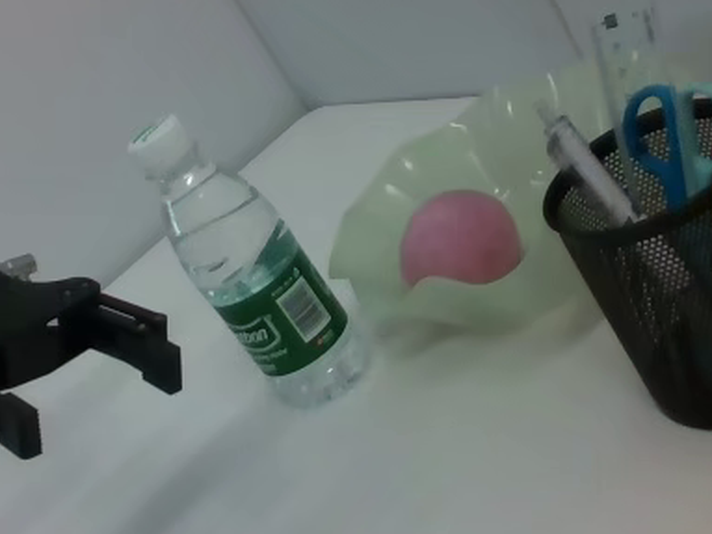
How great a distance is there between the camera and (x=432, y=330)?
63.2 centimetres

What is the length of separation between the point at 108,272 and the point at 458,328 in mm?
488

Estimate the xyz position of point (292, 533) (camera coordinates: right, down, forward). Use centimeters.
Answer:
(-3.1, 13.1, 54.8)

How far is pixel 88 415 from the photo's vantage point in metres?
0.794

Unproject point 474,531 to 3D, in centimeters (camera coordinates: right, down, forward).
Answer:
(5.1, 11.2, 47.9)

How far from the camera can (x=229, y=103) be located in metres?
1.065

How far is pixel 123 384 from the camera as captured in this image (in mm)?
807

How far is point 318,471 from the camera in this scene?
57.9 centimetres

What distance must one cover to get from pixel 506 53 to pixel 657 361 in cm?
41.4

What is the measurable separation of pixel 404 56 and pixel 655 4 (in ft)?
0.904

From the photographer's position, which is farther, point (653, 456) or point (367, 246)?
point (367, 246)

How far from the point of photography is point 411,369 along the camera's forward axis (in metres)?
0.610

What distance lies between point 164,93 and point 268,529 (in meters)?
0.568

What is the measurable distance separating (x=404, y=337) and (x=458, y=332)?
0.133ft

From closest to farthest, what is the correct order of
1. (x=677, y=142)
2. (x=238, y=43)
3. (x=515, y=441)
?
1. (x=677, y=142)
2. (x=515, y=441)
3. (x=238, y=43)

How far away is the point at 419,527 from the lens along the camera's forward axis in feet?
1.638

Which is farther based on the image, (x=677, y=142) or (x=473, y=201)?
(x=473, y=201)

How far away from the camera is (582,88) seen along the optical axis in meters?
0.677

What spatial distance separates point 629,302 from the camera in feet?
1.405

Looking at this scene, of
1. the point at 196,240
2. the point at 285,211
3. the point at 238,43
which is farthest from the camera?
the point at 238,43

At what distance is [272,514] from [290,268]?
0.424ft

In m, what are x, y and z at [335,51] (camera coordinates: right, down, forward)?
(-0.018, -0.188, 0.991)

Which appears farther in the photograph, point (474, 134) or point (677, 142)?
point (474, 134)
